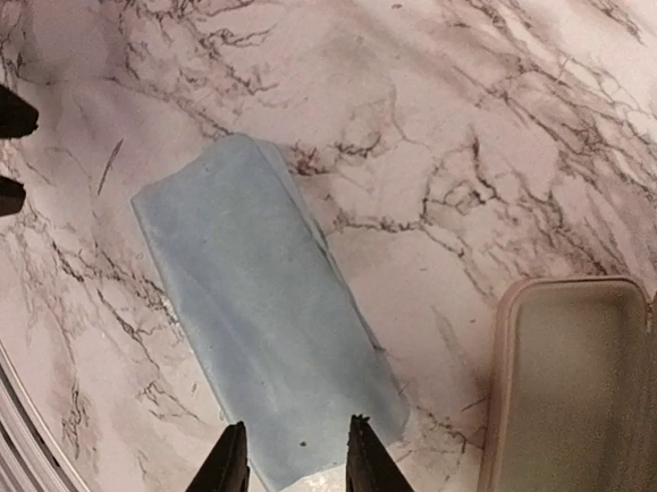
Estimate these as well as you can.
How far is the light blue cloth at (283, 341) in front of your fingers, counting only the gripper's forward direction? About 5.7 cm along the axis.
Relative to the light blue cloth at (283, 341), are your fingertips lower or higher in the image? The fingertips are lower in the image.
